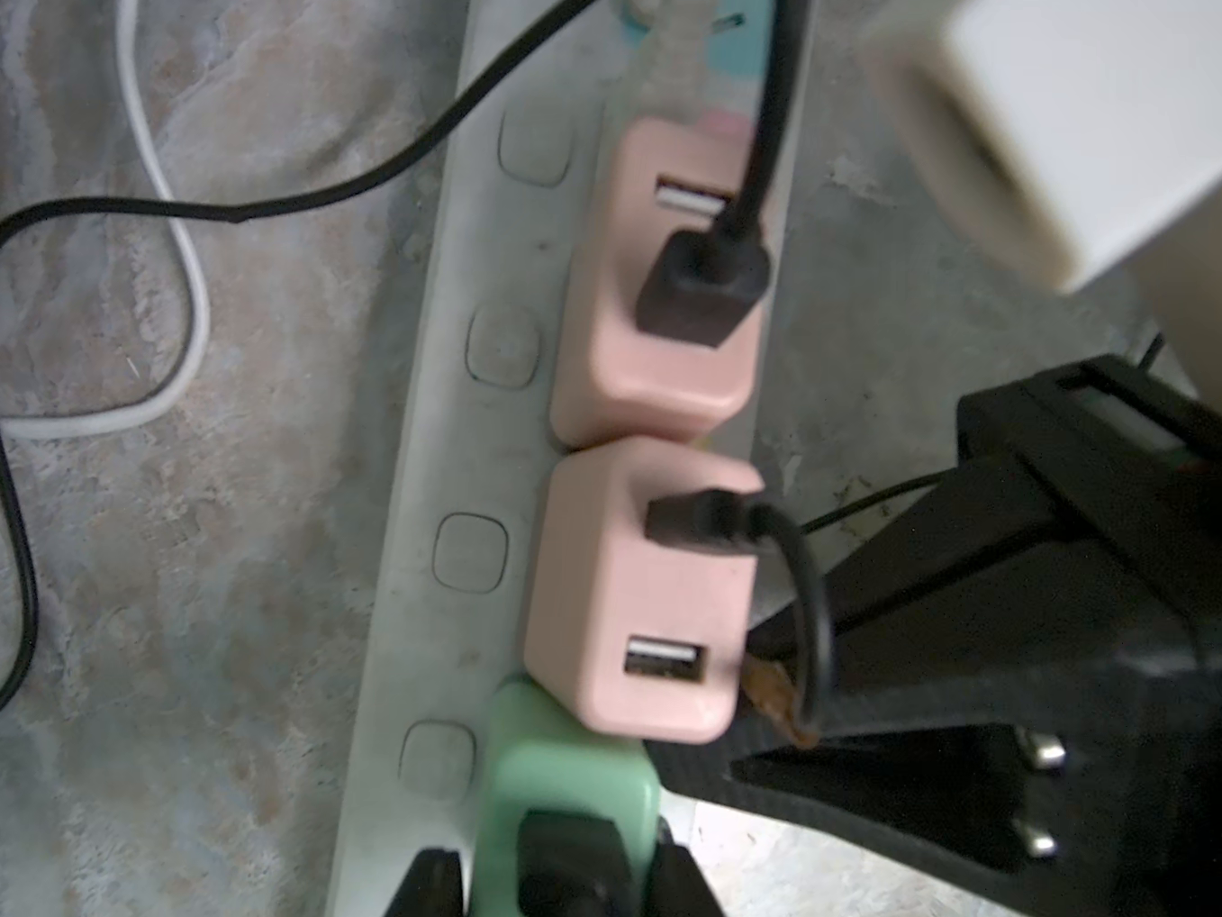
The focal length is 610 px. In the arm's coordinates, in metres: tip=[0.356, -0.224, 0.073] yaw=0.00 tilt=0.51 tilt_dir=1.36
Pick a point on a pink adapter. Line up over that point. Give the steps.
Pink adapter: at (637, 611)
Where the gripper would land: (553, 871)
Error right in the image ≈ 0.012 m
Error up in the image ≈ 0.039 m
Image right, in the arm's axes = (cos(yaw), sin(yaw)) = (cos(0.00), sin(0.00)) = (1.000, 0.000)
Image up, in the arm's axes = (-sin(yaw), cos(yaw)) = (0.000, 1.000)
Move = error right × image right + error up × image up = 0.012 × (1.000, 0.000) + 0.039 × (0.000, 1.000) = (0.012, 0.039) m
New position = tip + move = (0.356, -0.224) + (0.012, 0.039) = (0.368, -0.185) m
Length of the move = √(0.012² + 0.039²) = 0.041 m
Lined up already (within 0.02 m)? 0.041 ≥ 0.02, so no
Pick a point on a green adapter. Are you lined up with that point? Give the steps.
Green adapter: at (565, 768)
Where the gripper would land: (553, 871)
Error right in the image ≈ 0.001 m
Error up in the image ≈ 0.018 m
Image right, in the arm's axes = (cos(yaw), sin(yaw)) = (cos(0.00), sin(0.00)) = (1.000, 0.000)
Image up, in the arm's axes = (-sin(yaw), cos(yaw)) = (0.000, 1.000)
Move = error right × image right + error up × image up = 0.001 × (1.000, 0.000) + 0.018 × (0.000, 1.000) = (0.001, 0.018) m
New position = tip + move = (0.356, -0.224) + (0.001, 0.018) = (0.357, -0.206) m
Length of the move = √(0.001² + 0.018²) = 0.018 m
Lined up (within 0.02 m)? 0.018 < 0.02, so yes
